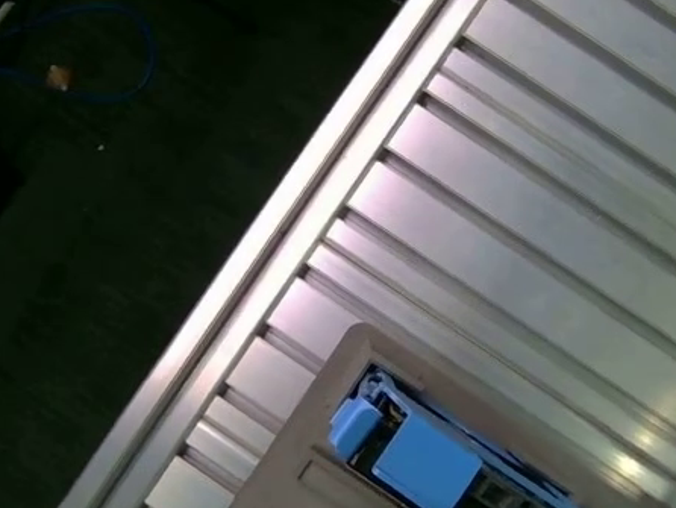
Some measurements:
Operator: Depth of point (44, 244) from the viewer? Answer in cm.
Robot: 118.6 cm.
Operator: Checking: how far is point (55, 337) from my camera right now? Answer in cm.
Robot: 116.3 cm.
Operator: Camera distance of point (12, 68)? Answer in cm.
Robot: 123.4 cm.
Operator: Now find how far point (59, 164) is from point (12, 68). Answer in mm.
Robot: 214 mm.
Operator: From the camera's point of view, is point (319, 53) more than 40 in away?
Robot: Yes.
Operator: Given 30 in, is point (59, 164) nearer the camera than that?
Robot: No.
